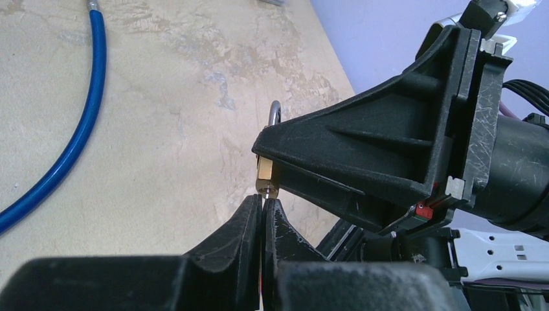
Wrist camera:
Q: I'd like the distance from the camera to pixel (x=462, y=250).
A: 35.5 cm
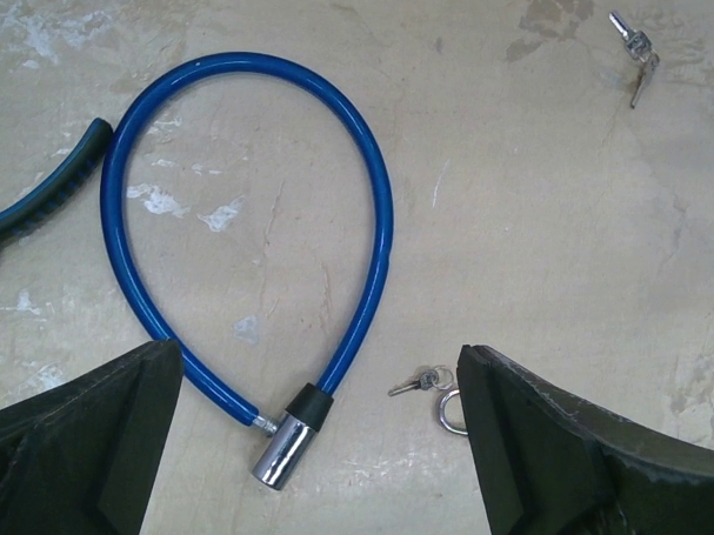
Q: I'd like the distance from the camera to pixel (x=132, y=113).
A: 28.7 cm
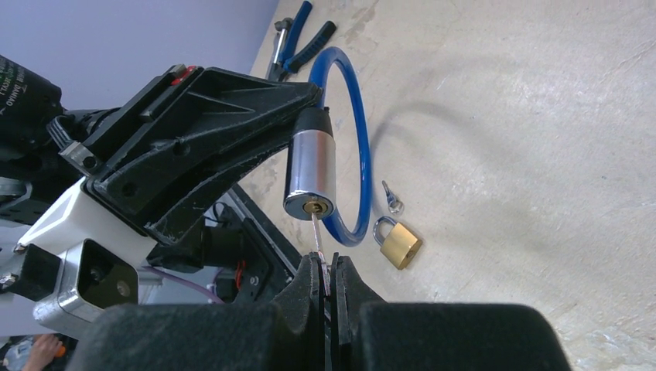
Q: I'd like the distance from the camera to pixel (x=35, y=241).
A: 16.6 cm
